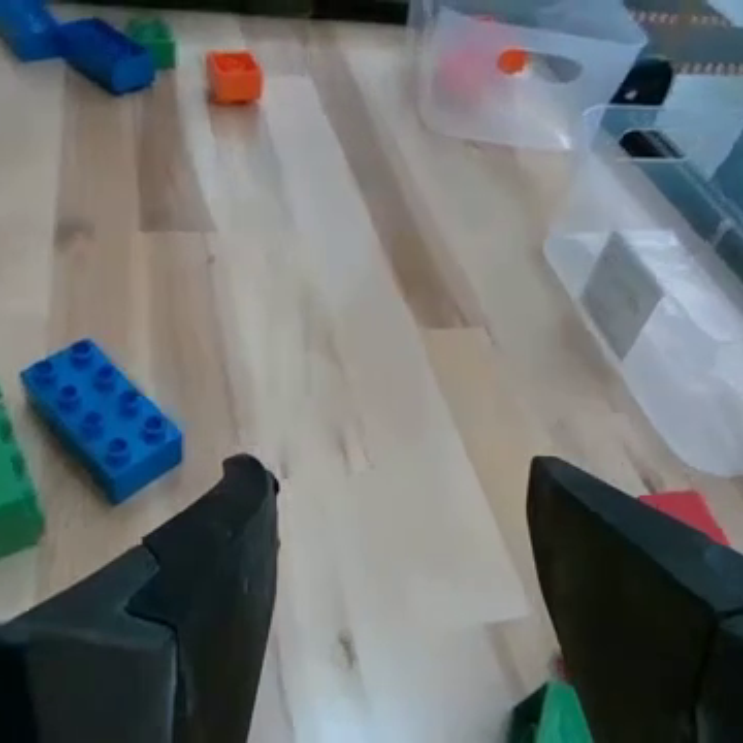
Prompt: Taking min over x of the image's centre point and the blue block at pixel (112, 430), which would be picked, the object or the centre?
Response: the object

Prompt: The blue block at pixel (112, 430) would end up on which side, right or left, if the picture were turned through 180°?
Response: right

